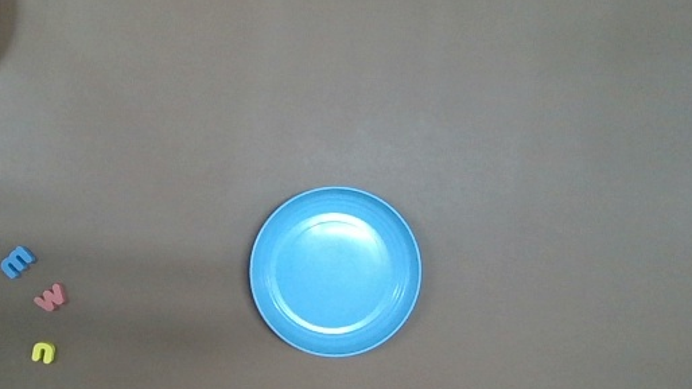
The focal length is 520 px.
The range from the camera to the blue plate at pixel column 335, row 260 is 620 mm.
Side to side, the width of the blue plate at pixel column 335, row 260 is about 198 mm.
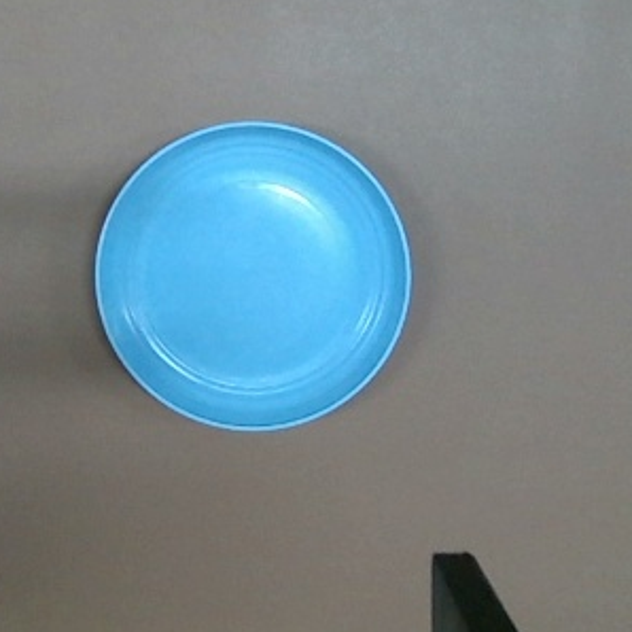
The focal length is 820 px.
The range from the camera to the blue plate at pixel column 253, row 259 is 534 mm.
